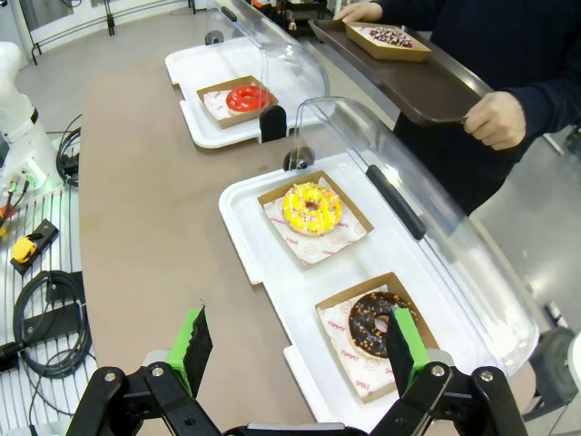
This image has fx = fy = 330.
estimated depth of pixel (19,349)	46.6 cm.
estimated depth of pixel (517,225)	172.6 cm.
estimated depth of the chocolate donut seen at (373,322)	40.9 cm.
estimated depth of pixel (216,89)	69.5 cm.
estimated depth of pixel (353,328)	40.6 cm.
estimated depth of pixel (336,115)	40.7 cm.
